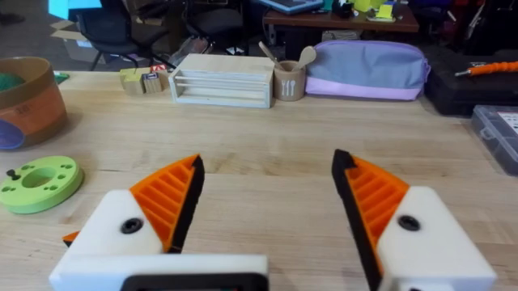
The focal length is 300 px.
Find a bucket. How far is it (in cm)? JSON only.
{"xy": [33, 111], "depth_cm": 44.0}
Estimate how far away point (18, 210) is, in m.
0.36
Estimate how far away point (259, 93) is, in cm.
54.3
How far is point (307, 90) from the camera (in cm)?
57.4
